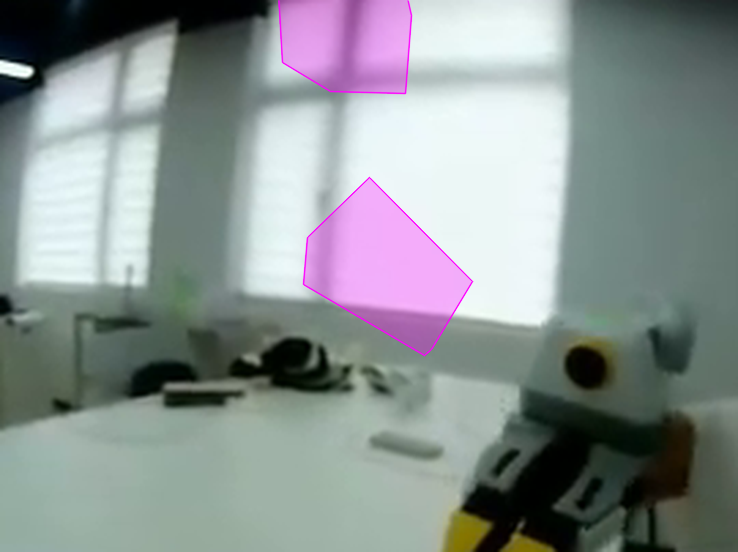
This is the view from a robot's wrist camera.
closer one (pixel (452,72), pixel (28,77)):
pixel (452,72)
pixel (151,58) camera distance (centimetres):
342
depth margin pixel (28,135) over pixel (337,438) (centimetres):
274
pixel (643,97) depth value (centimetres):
224
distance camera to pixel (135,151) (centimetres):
343
